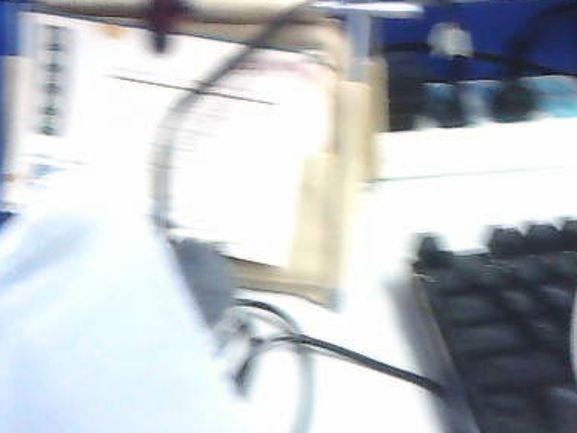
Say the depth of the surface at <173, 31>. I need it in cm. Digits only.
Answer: 36.2
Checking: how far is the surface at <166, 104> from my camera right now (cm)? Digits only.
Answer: 37.0
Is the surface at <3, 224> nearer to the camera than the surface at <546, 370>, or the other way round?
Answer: surface at <546, 370>
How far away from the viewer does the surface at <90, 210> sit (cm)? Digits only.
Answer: 35.8
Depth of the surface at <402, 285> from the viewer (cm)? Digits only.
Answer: 38.4
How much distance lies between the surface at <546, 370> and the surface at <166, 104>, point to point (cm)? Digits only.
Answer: 22.6
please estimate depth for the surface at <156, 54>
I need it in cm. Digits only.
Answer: 36.8
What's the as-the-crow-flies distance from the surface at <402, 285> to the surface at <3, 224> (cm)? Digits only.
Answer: 22.4
